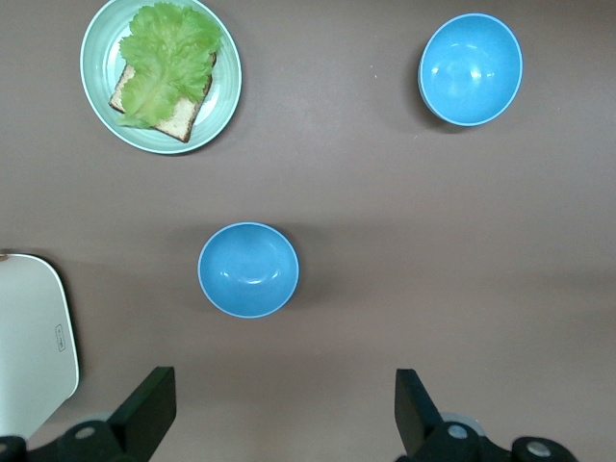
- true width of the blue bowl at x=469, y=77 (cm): 12.9
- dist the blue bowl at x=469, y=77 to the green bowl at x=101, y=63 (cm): 49.1
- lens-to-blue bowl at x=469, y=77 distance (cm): 51.3
